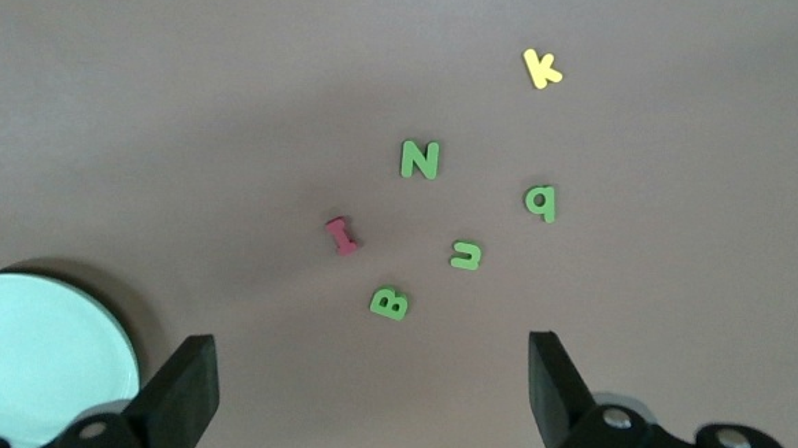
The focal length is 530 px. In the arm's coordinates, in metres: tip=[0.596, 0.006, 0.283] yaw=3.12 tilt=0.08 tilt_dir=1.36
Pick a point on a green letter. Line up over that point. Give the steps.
Green letter: at (428, 160)
Where the gripper would land: (397, 151)
Gap right in the picture ≈ 0.025 m
Gap up in the picture ≈ -0.006 m
Picture right, in the arm's axes = (cos(yaw), sin(yaw)) = (cos(3.12), sin(3.12)) = (-1.000, 0.022)
Picture up, in the arm's axes = (-sin(yaw), cos(yaw)) = (-0.022, -1.000)
Move = gap right · picture right + gap up · picture up = 0.025 · (-1.000, 0.022) + (-0.006) · (-0.022, -1.000) = (-0.025, 0.007) m
Goal = tip + move = (0.596, 0.006) + (-0.025, 0.007) = (0.571, 0.013) m
Distance to move = √((-0.025)² + 0.007²) = 0.026 m
Lined up before the move (within 0.02 m)? 0.026 ≥ 0.02, so no
